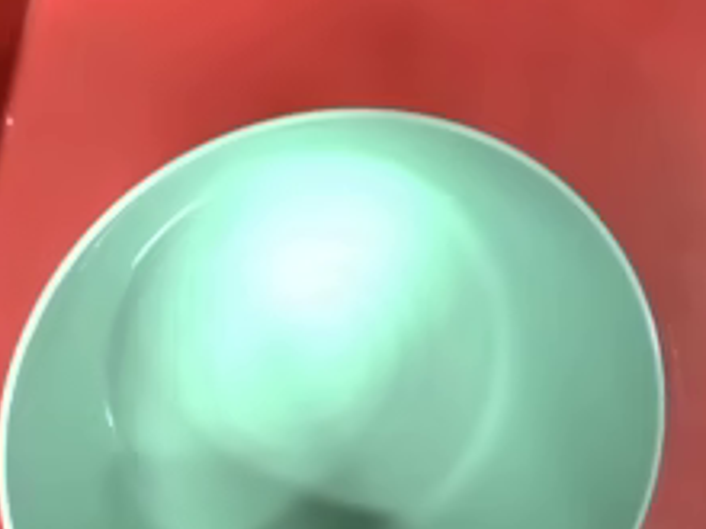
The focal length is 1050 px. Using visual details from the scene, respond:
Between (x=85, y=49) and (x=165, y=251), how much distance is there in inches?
1.75

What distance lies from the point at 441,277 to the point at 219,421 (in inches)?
2.26

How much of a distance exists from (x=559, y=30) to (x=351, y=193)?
5.9cm

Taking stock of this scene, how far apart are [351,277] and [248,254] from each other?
2.3 cm

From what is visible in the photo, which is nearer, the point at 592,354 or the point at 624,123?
the point at 592,354

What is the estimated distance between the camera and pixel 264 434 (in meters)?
0.232

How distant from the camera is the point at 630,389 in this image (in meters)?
0.201

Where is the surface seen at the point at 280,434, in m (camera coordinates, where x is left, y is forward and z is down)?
(0.016, 0.233, 0.037)

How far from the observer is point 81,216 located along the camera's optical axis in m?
0.215

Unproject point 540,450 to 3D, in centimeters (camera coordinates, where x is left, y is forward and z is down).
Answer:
(-4.0, 22.8, 3.9)

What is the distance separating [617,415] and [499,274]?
1.58 inches

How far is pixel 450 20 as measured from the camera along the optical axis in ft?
0.721

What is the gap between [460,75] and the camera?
0.223 meters

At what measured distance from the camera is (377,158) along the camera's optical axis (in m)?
0.215

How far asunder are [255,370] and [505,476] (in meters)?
0.060

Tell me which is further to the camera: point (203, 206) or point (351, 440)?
point (351, 440)

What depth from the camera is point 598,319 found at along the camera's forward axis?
0.205 meters

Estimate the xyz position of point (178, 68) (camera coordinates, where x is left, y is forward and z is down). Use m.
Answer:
(0.036, 0.211, -0.040)

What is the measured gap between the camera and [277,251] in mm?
222

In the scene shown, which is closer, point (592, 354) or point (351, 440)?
point (592, 354)

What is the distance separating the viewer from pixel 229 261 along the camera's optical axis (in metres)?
0.221
